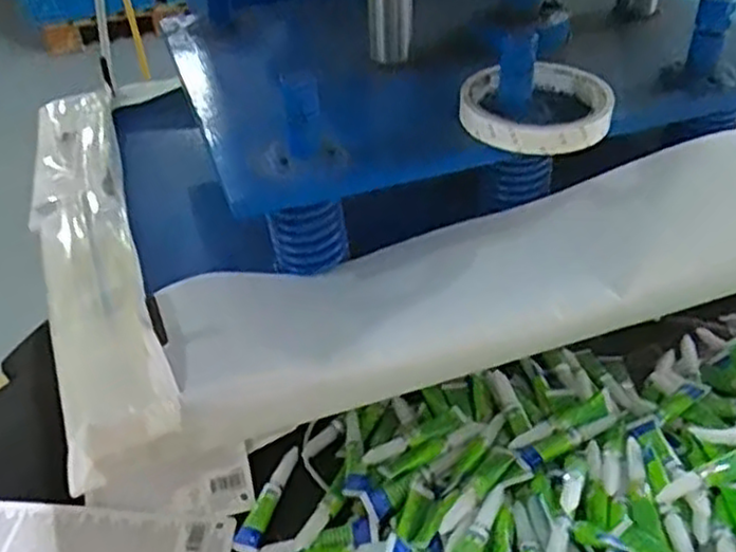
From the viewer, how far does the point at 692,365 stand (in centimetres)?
60.3

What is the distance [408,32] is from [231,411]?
0.285 meters

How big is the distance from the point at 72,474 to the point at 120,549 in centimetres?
13.8

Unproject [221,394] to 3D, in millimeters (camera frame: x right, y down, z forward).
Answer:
(-79, 64, 414)

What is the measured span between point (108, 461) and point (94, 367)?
5.2cm

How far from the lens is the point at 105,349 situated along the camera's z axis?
431mm

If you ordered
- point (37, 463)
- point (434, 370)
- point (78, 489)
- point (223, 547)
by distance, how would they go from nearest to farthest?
point (78, 489)
point (434, 370)
point (223, 547)
point (37, 463)

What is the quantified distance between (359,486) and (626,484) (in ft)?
0.563

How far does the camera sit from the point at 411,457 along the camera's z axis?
0.525 metres

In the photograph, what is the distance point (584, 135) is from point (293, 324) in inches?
7.75

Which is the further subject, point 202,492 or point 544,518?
point 202,492

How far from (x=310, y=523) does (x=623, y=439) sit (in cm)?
21.5

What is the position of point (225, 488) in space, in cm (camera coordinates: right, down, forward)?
(-10.0, 14.9, 54.0)

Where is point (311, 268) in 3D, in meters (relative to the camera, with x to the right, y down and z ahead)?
(-0.035, -0.005, 0.474)

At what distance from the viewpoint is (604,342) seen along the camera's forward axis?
0.642 meters

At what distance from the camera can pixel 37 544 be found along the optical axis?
1.632ft

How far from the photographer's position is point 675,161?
1.590 feet

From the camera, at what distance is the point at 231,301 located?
1.442ft

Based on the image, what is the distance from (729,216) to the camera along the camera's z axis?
0.490m

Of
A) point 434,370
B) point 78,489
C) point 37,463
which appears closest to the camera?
point 78,489

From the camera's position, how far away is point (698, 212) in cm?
48.8

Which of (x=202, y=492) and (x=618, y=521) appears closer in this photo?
(x=618, y=521)

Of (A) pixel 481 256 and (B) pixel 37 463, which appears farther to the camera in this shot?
(B) pixel 37 463
